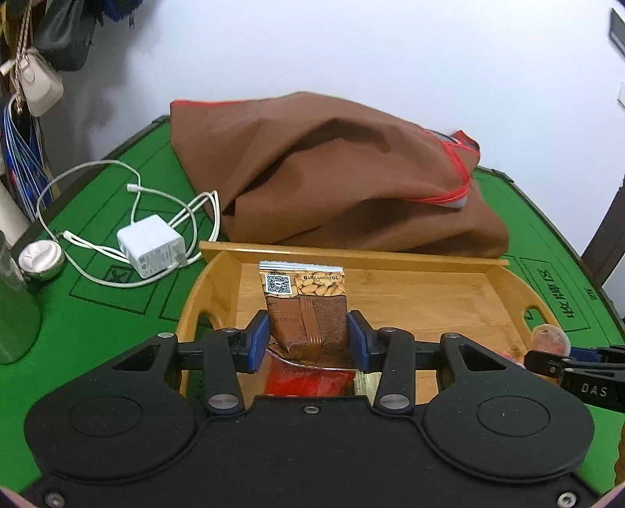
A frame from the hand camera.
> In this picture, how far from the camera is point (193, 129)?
~0.462 metres.
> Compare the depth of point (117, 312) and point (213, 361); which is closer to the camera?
Point (213, 361).
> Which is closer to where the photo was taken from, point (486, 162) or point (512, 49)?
Point (512, 49).
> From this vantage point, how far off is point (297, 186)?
~0.261 metres.
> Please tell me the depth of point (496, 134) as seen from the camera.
~0.675 metres.
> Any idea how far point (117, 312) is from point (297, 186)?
~0.206 metres.
